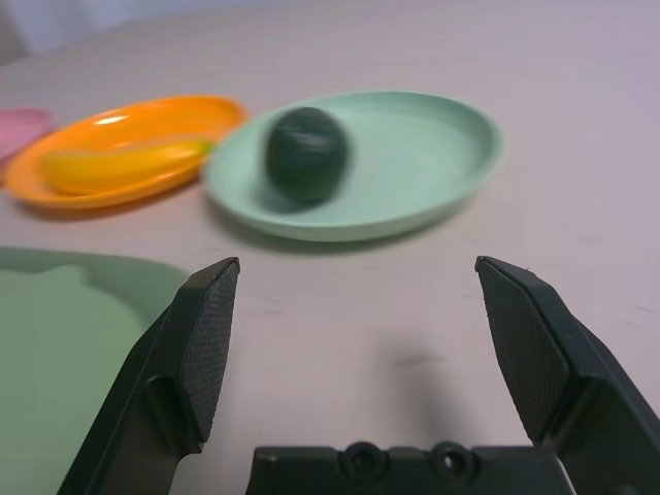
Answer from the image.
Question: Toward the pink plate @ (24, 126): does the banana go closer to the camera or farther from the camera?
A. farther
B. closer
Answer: A. farther

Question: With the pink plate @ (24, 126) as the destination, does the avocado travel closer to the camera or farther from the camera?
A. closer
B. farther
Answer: B. farther

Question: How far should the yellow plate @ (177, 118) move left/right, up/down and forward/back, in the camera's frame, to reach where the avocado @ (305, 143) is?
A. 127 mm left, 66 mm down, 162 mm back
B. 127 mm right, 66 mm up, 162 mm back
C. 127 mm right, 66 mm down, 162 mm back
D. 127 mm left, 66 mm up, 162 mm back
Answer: C. 127 mm right, 66 mm down, 162 mm back

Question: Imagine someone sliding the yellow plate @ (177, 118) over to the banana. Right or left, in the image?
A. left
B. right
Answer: A. left

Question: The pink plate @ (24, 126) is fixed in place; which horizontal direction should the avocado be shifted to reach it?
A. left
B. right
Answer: A. left

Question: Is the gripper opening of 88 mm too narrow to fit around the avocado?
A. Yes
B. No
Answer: B. No

